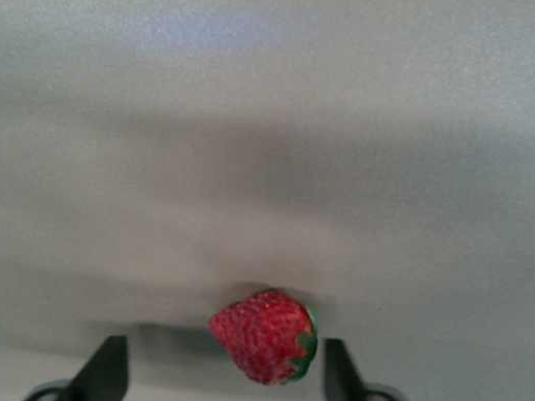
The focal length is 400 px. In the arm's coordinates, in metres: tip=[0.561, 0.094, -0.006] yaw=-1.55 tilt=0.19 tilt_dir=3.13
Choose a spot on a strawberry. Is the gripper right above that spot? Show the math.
Strawberry: at (263, 333)
Where the gripper would land: (228, 351)
Gap right in the picture ≈ 0.014 m
Gap up in the picture ≈ 0.025 m
Picture right, in the arm's axes = (cos(yaw), sin(yaw)) = (cos(-1.55), sin(-1.55)) = (0.021, -1.000)
Picture up, in the arm's axes = (-sin(yaw), cos(yaw)) = (1.000, 0.021)
Move = gap right × picture right + gap up × picture up = 0.014 × (0.021, -1.000) + 0.025 × (1.000, 0.021) = (0.025, -0.013) m
Goal = tip + move = (0.561, 0.094) + (0.025, -0.013) = (0.586, 0.081) m
Length of the move = √(0.025² + (-0.013)²) = 0.028 m
Lined up (within 0.02 m)? 0.028 ≥ 0.02, so no
